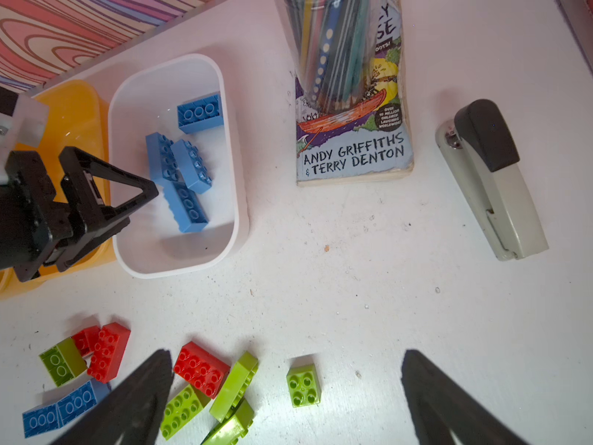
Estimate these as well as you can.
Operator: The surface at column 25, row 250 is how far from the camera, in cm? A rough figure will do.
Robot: 17
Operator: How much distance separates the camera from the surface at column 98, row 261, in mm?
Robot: 305
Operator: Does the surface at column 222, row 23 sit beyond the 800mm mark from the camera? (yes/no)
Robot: no
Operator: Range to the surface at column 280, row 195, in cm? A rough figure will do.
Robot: 33
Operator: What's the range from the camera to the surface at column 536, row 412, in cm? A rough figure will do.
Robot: 26
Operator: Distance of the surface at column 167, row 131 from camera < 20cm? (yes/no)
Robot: no
